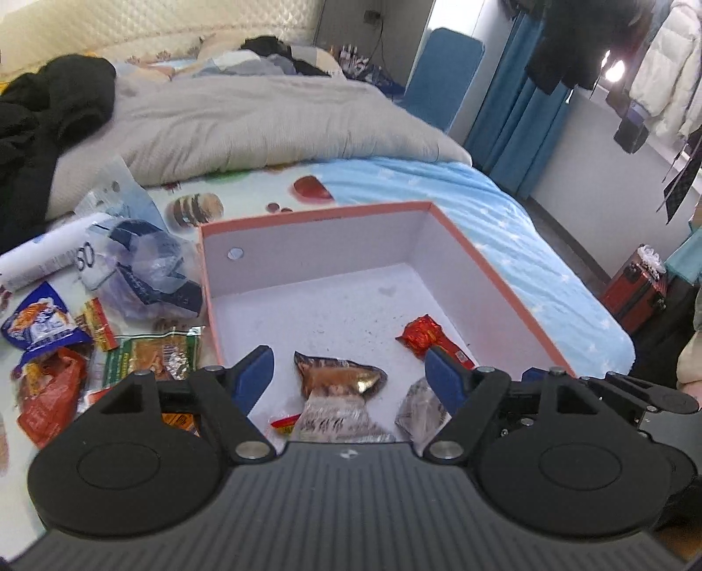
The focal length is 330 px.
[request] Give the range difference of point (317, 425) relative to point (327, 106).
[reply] -478 mm
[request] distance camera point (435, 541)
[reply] 38 mm
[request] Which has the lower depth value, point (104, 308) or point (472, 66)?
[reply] point (104, 308)
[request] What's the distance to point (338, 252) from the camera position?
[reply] 432 mm
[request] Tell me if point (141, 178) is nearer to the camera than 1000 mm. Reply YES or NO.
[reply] YES
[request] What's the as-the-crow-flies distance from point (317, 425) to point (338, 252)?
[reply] 230 mm
